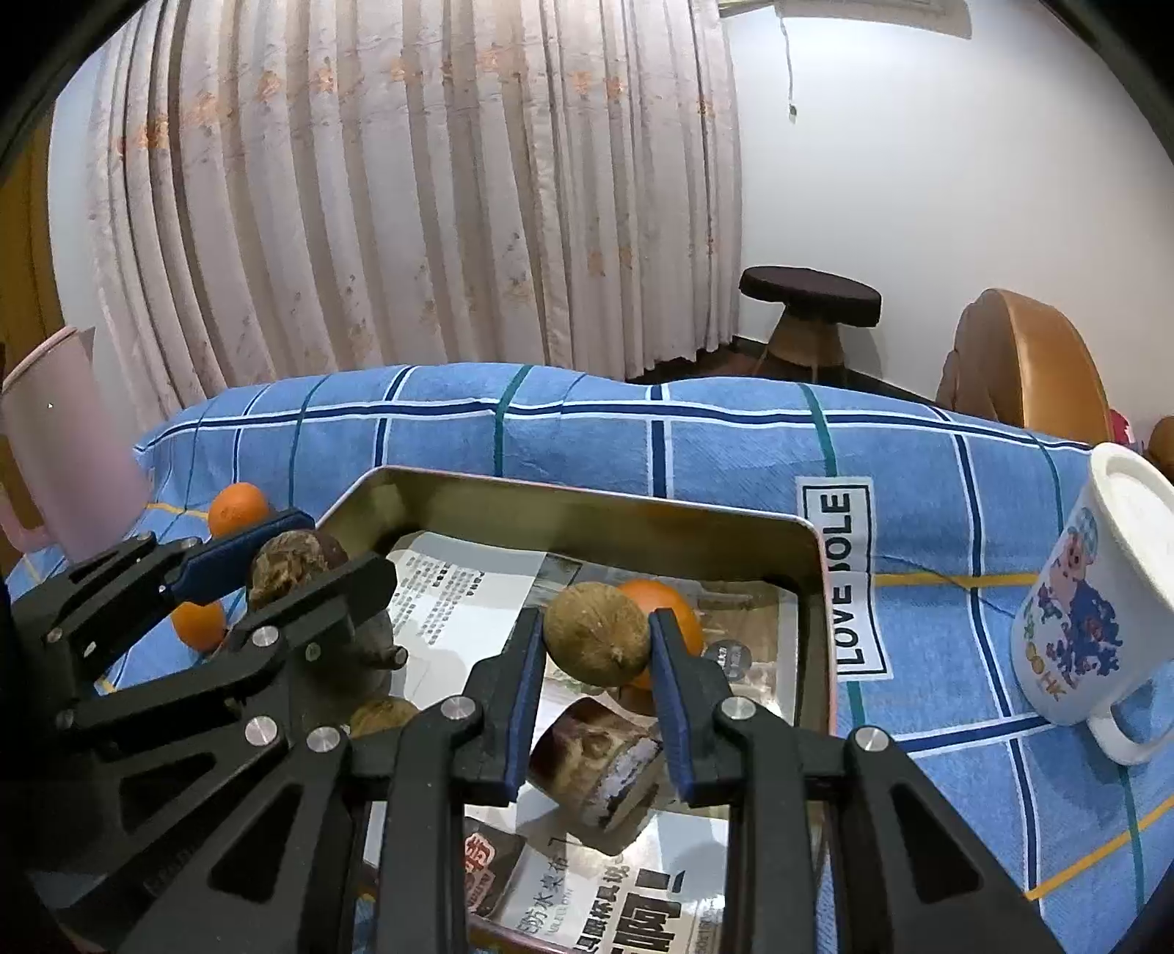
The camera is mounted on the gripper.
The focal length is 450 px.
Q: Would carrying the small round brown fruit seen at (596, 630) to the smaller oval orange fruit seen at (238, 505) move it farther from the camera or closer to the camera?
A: farther
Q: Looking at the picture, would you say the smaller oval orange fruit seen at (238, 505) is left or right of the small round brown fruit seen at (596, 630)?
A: left
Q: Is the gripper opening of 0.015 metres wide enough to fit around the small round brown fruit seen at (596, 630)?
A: No
